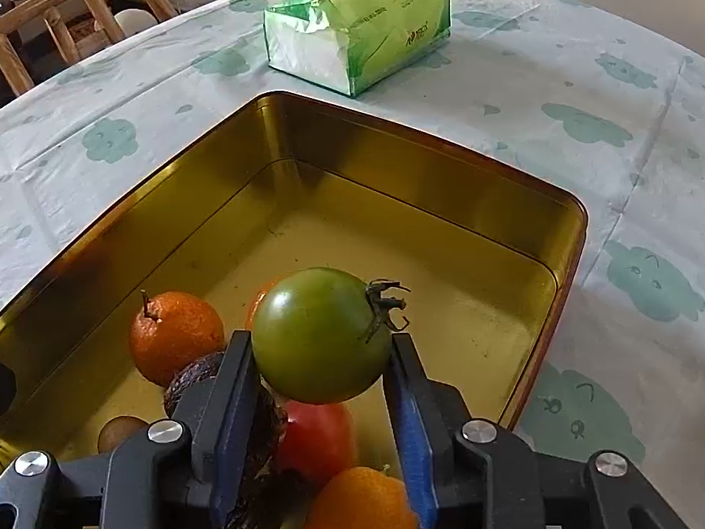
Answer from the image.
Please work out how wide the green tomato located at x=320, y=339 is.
3.3 cm
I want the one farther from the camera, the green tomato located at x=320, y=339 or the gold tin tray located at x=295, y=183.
the gold tin tray
